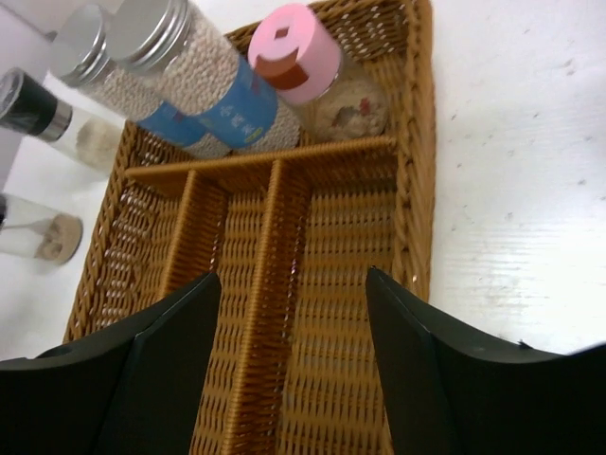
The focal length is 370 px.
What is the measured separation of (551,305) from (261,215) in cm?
21.7

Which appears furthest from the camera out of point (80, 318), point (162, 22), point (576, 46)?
point (80, 318)

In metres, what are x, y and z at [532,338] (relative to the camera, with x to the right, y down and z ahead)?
(0.131, 0.062, 0.212)

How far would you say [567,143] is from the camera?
23.4cm

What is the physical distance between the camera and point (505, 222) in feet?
0.779

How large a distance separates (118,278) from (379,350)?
299 millimetres

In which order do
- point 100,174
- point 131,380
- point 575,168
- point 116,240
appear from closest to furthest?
1. point 131,380
2. point 575,168
3. point 116,240
4. point 100,174

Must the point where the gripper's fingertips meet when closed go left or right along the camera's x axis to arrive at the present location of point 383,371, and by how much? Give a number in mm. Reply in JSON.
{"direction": "right", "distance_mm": 30}

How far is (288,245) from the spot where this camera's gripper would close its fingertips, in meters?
0.124

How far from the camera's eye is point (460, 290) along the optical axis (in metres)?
0.238

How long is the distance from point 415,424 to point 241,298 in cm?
23.3

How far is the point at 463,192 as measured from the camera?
0.837 feet

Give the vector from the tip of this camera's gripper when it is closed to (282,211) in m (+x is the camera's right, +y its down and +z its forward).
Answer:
(-0.011, -0.033, 0.118)

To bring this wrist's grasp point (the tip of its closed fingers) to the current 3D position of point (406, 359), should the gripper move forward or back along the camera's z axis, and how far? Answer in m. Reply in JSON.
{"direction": "back", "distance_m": 0.058}

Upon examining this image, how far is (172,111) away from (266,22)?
0.115m

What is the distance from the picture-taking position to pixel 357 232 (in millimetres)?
275

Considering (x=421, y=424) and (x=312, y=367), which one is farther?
(x=312, y=367)

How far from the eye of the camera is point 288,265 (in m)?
0.272

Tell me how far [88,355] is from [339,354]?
206mm

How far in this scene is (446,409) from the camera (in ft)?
0.217

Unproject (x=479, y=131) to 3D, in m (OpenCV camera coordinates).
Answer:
(0.124, -0.070, 0.262)

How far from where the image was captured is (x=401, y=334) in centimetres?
9.7

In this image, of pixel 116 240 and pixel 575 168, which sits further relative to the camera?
pixel 116 240

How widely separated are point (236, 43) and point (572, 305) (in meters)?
0.320

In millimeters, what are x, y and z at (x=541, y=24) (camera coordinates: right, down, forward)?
(170, -148, 264)

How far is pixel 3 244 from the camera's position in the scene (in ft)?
1.292

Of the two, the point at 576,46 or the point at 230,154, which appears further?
the point at 230,154
